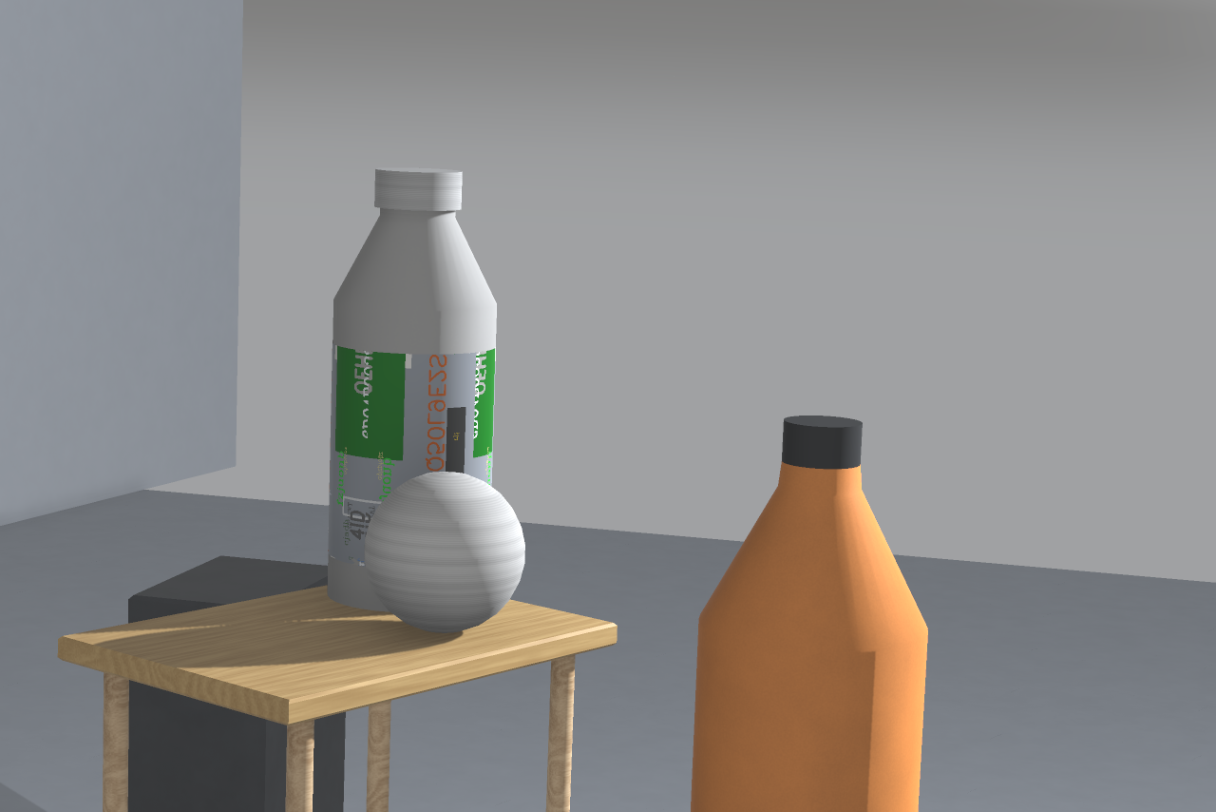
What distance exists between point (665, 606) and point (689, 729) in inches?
35.96

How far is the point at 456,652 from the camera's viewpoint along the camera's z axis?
2.613ft

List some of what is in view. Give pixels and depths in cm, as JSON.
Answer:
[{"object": "ball", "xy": [445, 551], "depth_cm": 79.5}]

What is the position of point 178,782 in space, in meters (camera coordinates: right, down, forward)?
(-0.455, 0.398, 2.626)

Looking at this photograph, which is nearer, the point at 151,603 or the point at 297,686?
the point at 297,686

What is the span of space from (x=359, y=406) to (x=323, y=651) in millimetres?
95

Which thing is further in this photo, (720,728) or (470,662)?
(720,728)

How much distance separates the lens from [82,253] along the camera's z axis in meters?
5.698

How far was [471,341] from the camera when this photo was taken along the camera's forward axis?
0.846 metres

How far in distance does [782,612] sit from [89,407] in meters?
5.026

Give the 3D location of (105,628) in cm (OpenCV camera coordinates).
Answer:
(-16.4, 7.3, 81.1)

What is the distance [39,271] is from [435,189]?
487.1 centimetres

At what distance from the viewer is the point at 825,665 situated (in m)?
0.911

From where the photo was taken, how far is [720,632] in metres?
0.930

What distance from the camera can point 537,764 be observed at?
3.817 metres

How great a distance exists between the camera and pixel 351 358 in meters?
0.845

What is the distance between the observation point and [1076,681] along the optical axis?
14.654ft

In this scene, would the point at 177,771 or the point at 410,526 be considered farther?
the point at 177,771
